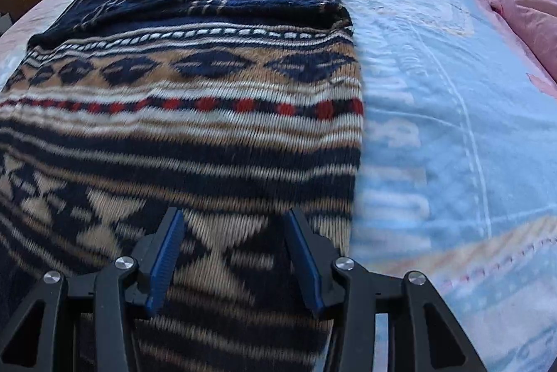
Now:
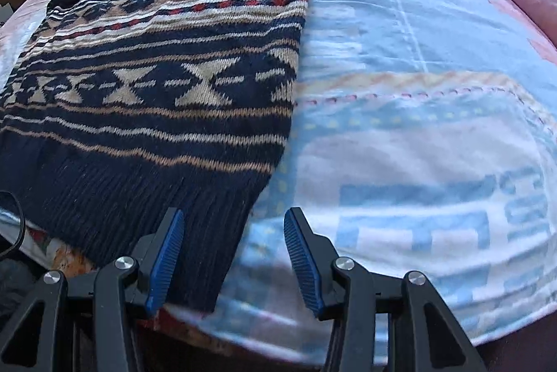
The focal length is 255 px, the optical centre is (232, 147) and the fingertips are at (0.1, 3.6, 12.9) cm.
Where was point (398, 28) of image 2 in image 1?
[467, 163]
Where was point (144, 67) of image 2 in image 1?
[129, 199]
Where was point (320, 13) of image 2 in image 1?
[377, 135]
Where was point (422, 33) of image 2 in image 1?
[489, 168]
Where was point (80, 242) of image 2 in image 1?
out of view
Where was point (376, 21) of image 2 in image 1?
[444, 152]
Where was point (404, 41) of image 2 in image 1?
[473, 188]
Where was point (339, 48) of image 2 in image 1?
[401, 209]
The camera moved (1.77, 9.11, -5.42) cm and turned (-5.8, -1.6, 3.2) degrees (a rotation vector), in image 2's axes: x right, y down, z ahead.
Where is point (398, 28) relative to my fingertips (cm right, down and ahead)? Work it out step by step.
Same point in image 1: (467, 163)
Lens distortion: too large to triangulate
Estimated depth ≈ 16.3 cm
Right of the camera ≈ 13.9 cm
Down from the camera ≈ -9.9 cm
From the fingertips = (right, down, depth) - fingertips = (13.9, -9.9, 16.3) - (0.1, 3.6, 12.9) = (13.8, -13.5, 3.4) cm
Between the fingers? no
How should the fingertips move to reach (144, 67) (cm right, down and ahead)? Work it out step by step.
Same point in image 1: (129, 199)
Lens distortion: too large to triangulate
Estimated depth ≈ 20.1 cm
Right of the camera ≈ -7.6 cm
Down from the camera ≈ -6.8 cm
From the fingertips = (right, down, depth) - fingertips = (-7.6, -6.8, 20.1) - (0.1, 3.6, 12.9) = (-7.7, -10.4, 7.2) cm
Between the fingers? no
